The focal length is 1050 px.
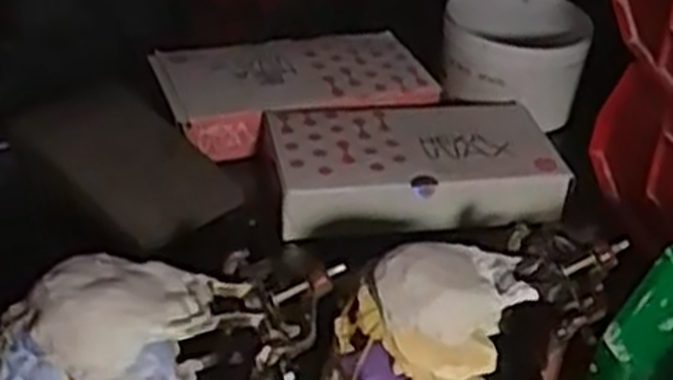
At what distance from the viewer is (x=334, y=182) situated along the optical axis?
525mm

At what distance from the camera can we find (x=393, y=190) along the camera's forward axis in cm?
52.6

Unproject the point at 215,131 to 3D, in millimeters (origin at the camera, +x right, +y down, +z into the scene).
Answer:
(-65, -32, 572)

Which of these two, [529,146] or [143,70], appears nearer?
[529,146]

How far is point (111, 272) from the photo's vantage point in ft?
1.27

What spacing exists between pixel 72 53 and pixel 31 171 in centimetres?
18.1

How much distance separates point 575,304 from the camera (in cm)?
42.2

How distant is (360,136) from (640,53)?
15.1cm

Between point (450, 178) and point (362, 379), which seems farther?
point (450, 178)

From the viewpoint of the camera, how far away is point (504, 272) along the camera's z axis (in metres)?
0.43

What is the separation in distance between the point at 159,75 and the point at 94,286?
28.2cm

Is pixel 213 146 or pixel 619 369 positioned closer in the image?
pixel 619 369

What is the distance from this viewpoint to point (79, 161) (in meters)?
0.55

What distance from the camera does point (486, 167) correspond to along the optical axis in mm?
543

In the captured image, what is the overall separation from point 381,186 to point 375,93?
0.298ft

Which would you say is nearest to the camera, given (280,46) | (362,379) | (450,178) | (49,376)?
(49,376)

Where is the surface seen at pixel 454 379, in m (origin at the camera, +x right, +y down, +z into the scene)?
(0.045, 0.073, 0.403)

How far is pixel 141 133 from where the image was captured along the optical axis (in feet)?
1.89

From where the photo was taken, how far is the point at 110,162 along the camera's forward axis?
563mm

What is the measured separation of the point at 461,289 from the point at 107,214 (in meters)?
0.21

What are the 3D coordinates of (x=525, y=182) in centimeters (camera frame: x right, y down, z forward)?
(9.7, -0.4, 53.8)

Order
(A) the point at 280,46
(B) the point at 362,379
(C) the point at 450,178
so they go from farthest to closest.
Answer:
(A) the point at 280,46 > (C) the point at 450,178 > (B) the point at 362,379

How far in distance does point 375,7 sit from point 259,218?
37.0 centimetres
